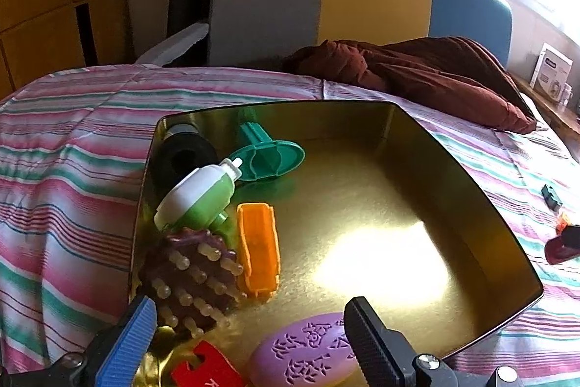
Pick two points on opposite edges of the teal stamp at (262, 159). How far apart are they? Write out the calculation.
Actual size: about 4.5 cm
Edge pixels: (251, 181), (273, 139)
Size in pixels = sqrt((273 - 251)^2 + (181 - 139)^2) = 47 px
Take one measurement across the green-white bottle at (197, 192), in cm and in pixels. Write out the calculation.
Actual size: about 3.6 cm
Edge pixels: (184, 178), (218, 215)
Size in pixels = sqrt((218 - 184)^2 + (215 - 178)^2) = 50 px
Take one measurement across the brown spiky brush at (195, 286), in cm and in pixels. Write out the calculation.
Actual size: about 5.9 cm
Edge pixels: (161, 237), (219, 320)
Size in pixels = sqrt((219 - 161)^2 + (320 - 237)^2) = 101 px
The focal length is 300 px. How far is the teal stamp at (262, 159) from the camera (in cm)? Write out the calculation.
Depth = focal length * actual size / size in pixels = 300 * 4.5 / 47 = 28.7 cm
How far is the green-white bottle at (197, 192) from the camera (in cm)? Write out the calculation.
Depth = focal length * actual size / size in pixels = 300 * 3.6 / 50 = 21.6 cm
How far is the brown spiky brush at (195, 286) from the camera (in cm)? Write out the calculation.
Depth = focal length * actual size / size in pixels = 300 * 5.9 / 101 = 17.5 cm
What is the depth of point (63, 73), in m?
0.586
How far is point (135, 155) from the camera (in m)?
0.335
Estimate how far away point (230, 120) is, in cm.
31.4
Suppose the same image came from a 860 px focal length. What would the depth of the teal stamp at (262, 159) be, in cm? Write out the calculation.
Depth = focal length * actual size / size in pixels = 860 * 4.5 / 47 = 82.3 cm
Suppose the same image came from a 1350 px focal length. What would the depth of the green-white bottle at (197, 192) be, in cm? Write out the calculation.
Depth = focal length * actual size / size in pixels = 1350 * 3.6 / 50 = 97.2 cm
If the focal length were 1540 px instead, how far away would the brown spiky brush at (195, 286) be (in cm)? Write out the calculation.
Depth = focal length * actual size / size in pixels = 1540 * 5.9 / 101 = 90.0 cm
